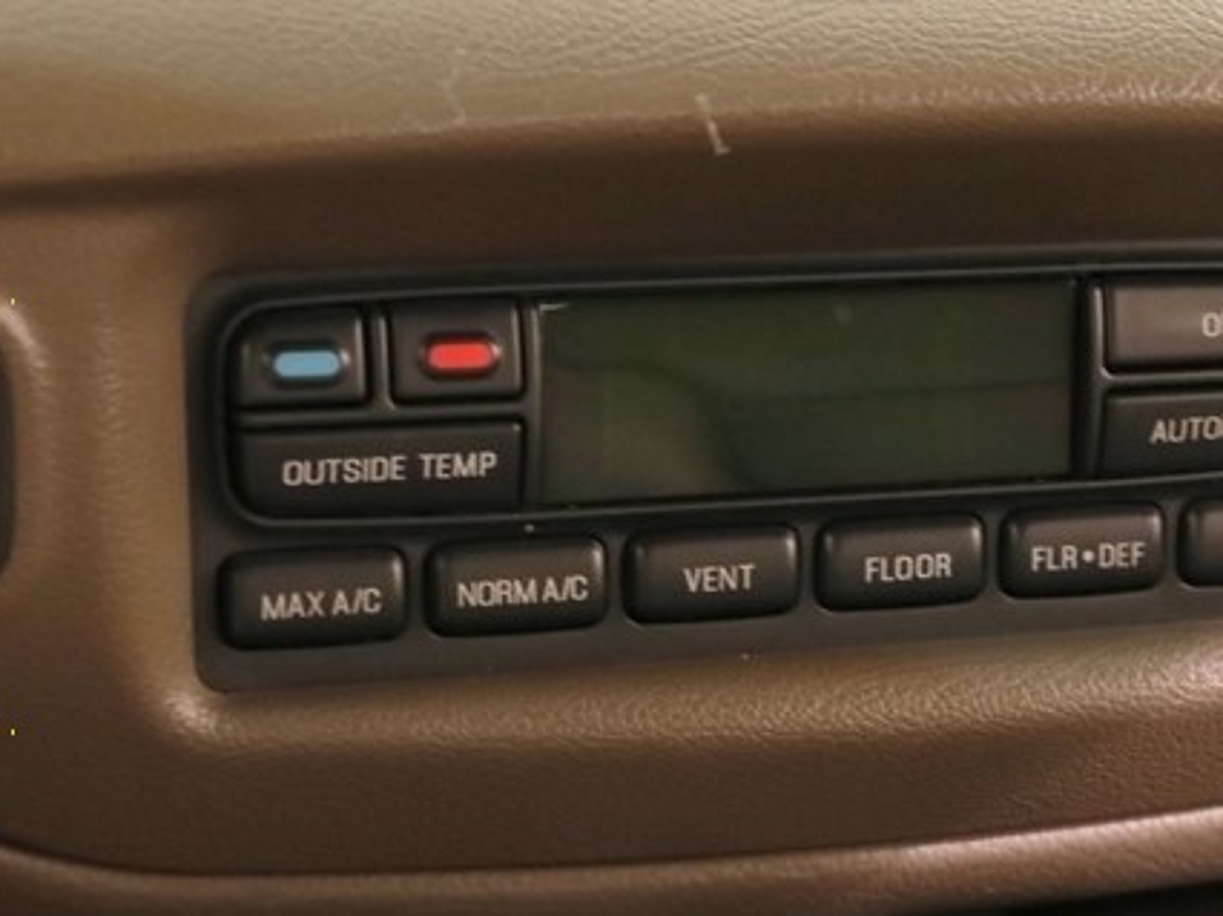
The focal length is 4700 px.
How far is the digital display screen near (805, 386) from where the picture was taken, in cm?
Around 73.9 centimetres.
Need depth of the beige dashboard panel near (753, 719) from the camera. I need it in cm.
Around 75.0 centimetres.
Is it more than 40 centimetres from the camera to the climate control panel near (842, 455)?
Yep.
